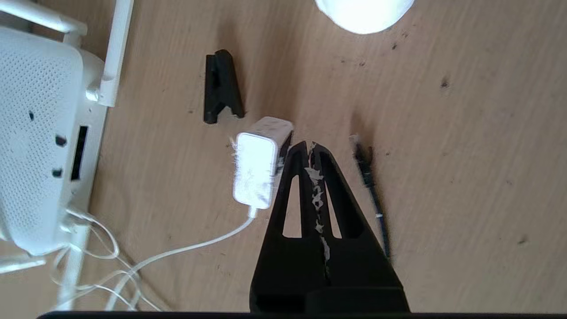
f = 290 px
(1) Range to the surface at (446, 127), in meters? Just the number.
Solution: 0.220
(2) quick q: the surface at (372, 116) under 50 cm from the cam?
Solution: yes
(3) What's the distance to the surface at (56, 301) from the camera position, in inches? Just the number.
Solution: 12.9
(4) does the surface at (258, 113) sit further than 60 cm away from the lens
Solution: no
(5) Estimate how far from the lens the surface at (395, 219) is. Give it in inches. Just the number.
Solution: 9.3
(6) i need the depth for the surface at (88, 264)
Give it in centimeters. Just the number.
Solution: 31.7
